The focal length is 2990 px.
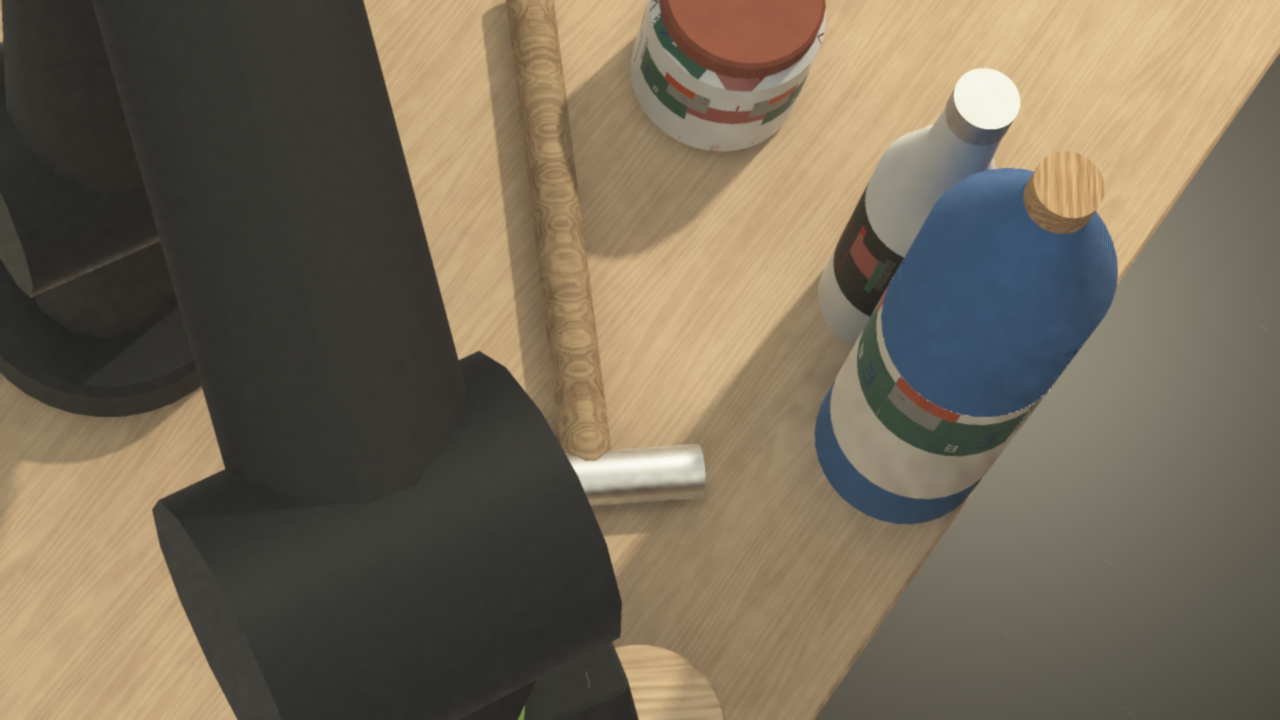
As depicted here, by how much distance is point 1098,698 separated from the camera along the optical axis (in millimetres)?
2139

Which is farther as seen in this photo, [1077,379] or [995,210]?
[1077,379]

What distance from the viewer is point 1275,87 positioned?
2345 mm

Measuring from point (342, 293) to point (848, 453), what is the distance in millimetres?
581

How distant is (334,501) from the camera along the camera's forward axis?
3.018ft

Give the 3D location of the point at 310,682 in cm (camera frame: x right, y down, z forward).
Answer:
(-10.0, 9.8, 90.6)

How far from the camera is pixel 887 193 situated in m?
1.395

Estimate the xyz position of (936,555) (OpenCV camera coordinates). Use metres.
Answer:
(0.214, 0.141, 2.162)

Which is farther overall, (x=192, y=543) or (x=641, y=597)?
(x=641, y=597)

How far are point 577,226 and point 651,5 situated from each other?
0.116 m

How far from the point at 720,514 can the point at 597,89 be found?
23.8 centimetres

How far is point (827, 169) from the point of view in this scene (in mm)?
1558

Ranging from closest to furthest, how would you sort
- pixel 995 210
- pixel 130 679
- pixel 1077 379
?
pixel 995 210, pixel 130 679, pixel 1077 379

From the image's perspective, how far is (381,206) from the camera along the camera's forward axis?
3.003 ft

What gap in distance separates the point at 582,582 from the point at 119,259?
47.7cm

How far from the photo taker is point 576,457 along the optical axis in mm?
1454

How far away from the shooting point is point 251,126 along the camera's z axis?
0.894 metres

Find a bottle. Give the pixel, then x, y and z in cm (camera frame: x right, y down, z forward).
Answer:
[968,338], at (14.1, -0.9, 127.9)
